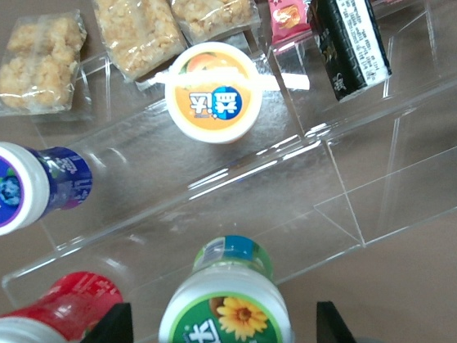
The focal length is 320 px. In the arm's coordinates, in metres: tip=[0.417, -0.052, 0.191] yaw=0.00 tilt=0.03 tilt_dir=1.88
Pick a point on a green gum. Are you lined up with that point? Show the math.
Green gum: pixel (226, 331)
Where the gripper would land: (227, 305)
Error right in the image ≈ 0.002 m
Error up in the image ≈ 0.004 m
Image right, in the arm's axes = (cos(yaw), sin(yaw)) = (cos(0.00), sin(0.00)) = (1.000, 0.000)
Image up, in the arm's axes = (-sin(yaw), cos(yaw)) = (0.000, 1.000)
Move = error right · image right + error up · image up = 0.002 · (1.000, 0.000) + 0.004 · (0.000, 1.000) = (0.002, 0.004) m
New position = tip + move = (0.417, -0.052) + (0.002, 0.004) = (0.419, -0.048) m
Distance to move = √(0.002² + 0.004²) = 0.004 m
Lined up (within 0.02 m)? 0.004 < 0.02, so yes
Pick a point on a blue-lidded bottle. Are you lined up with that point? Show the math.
Blue-lidded bottle: pixel (15, 188)
Where the gripper would land: (227, 305)
Error right in the image ≈ -0.122 m
Error up in the image ≈ 0.058 m
Image right, in the arm's axes = (cos(yaw), sin(yaw)) = (cos(0.00), sin(0.00)) = (1.000, 0.000)
Image up, in the arm's axes = (-sin(yaw), cos(yaw)) = (0.000, 1.000)
Move = error right · image right + error up · image up = -0.122 · (1.000, 0.000) + 0.058 · (0.000, 1.000) = (-0.122, 0.058) m
New position = tip + move = (0.417, -0.052) + (-0.122, 0.058) = (0.295, 0.006) m
Distance to move = √((-0.122)² + 0.058²) = 0.135 m
Lined up (within 0.02 m)? 0.135 ≥ 0.02, so no
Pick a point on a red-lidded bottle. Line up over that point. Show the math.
Red-lidded bottle: pixel (56, 315)
Where the gripper would land: (227, 305)
Error right in the image ≈ -0.083 m
Error up in the image ≈ -0.001 m
Image right, in the arm's axes = (cos(yaw), sin(yaw)) = (cos(0.00), sin(0.00)) = (1.000, 0.000)
Image up, in the arm's axes = (-sin(yaw), cos(yaw)) = (0.000, 1.000)
Move = error right · image right + error up · image up = -0.083 · (1.000, 0.000) + (-0.001) · (0.000, 1.000) = (-0.083, -0.001) m
New position = tip + move = (0.417, -0.052) + (-0.083, -0.001) = (0.334, -0.053) m
Distance to move = √((-0.083)² + (-0.001)²) = 0.083 m
Lined up already (within 0.02 m)? 0.083 ≥ 0.02, so no
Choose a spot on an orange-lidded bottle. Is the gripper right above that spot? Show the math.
Orange-lidded bottle: pixel (212, 92)
Where the gripper would land: (227, 305)
Error right in the image ≈ -0.007 m
Error up in the image ≈ 0.109 m
Image right, in the arm's axes = (cos(yaw), sin(yaw)) = (cos(0.00), sin(0.00)) = (1.000, 0.000)
Image up, in the arm's axes = (-sin(yaw), cos(yaw)) = (0.000, 1.000)
Move = error right · image right + error up · image up = -0.007 · (1.000, 0.000) + 0.109 · (0.000, 1.000) = (-0.007, 0.109) m
New position = tip + move = (0.417, -0.052) + (-0.007, 0.109) = (0.410, 0.057) m
Distance to move = √((-0.007)² + 0.109²) = 0.109 m
Lined up (within 0.02 m)? 0.109 ≥ 0.02, so no
